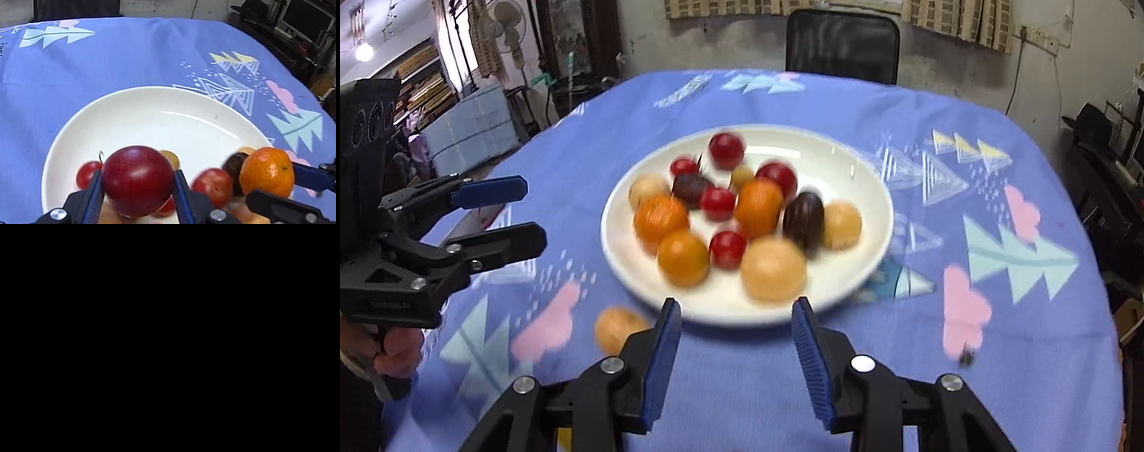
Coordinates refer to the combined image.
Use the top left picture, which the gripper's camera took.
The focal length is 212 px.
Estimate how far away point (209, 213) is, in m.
0.076
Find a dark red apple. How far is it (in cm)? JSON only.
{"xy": [138, 179], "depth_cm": 9.7}
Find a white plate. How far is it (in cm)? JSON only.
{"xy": [155, 112], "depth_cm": 26.0}
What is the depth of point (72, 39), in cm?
38.4
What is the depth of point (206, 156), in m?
0.239
